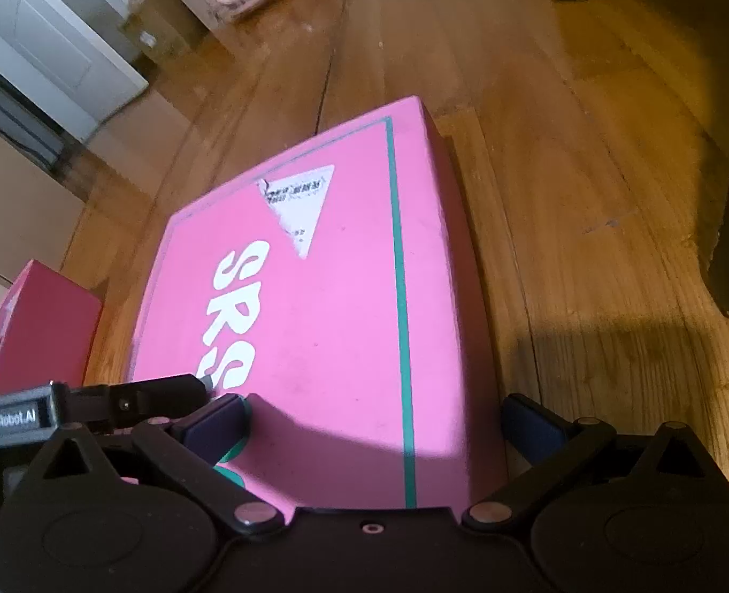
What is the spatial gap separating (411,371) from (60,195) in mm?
931

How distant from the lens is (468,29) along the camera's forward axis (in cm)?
29.9

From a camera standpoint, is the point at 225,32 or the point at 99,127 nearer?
the point at 225,32

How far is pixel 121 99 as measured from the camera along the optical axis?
1.20m

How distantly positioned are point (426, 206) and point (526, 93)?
159 mm

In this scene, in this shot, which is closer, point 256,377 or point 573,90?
point 256,377

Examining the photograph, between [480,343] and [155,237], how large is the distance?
389mm

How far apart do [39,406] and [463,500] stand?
0.14 metres

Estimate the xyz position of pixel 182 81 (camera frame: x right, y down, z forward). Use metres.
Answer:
(-0.452, -0.535, 0.812)

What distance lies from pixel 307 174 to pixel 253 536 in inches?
6.21

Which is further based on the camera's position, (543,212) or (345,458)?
(543,212)

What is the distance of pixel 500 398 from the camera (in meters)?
0.15

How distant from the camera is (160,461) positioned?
6.7 centimetres

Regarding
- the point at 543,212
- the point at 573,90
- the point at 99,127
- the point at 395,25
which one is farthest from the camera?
the point at 99,127

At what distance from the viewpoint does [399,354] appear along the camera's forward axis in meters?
0.12

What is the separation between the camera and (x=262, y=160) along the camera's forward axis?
0.35 metres

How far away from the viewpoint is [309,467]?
0.385 feet

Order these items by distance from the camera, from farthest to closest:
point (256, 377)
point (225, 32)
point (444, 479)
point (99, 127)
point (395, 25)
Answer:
1. point (99, 127)
2. point (225, 32)
3. point (395, 25)
4. point (256, 377)
5. point (444, 479)

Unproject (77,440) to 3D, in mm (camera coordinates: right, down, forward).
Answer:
(-62, 30, 65)

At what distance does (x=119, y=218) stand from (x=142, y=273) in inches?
9.01

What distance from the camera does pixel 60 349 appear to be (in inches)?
13.07

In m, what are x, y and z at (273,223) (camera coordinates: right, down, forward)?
(-0.040, -0.032, 0.171)

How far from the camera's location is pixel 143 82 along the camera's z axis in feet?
3.53
